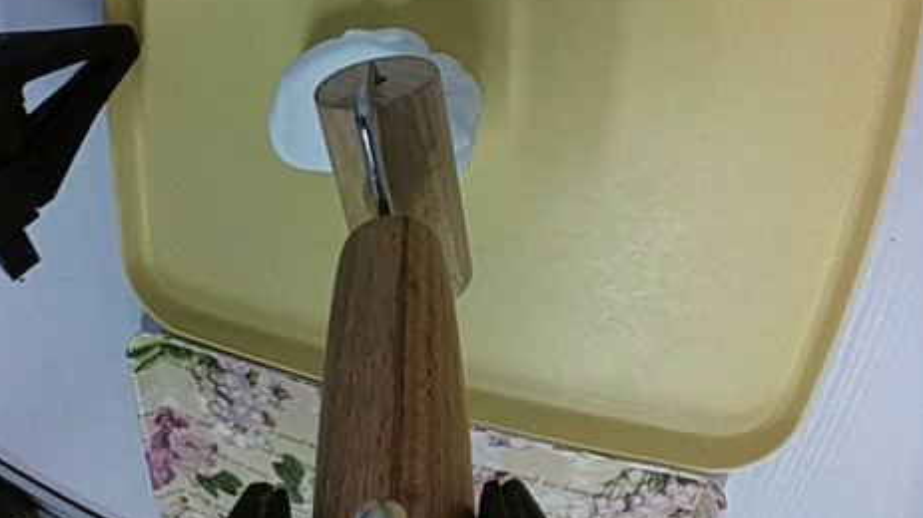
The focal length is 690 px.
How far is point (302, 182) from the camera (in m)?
0.28
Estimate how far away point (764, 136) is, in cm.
20.8
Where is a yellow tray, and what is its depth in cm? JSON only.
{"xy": [684, 32], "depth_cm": 20.9}
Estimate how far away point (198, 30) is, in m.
0.27
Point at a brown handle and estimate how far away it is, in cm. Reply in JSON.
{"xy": [393, 411], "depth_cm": 9.2}
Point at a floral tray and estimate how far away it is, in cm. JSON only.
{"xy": [230, 421], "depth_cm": 33.6}
